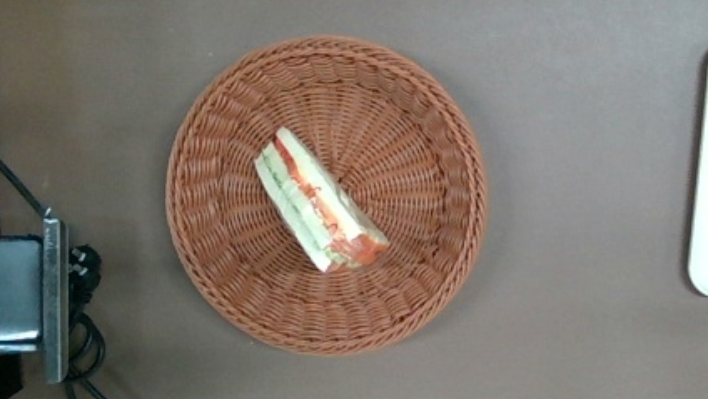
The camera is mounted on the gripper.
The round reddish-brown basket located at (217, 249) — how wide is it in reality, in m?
0.294 metres
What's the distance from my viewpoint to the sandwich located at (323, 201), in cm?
54.9 centimetres
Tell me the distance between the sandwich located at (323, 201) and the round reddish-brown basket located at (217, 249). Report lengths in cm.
14.2 centimetres
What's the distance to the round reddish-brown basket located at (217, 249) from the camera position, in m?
0.624 metres
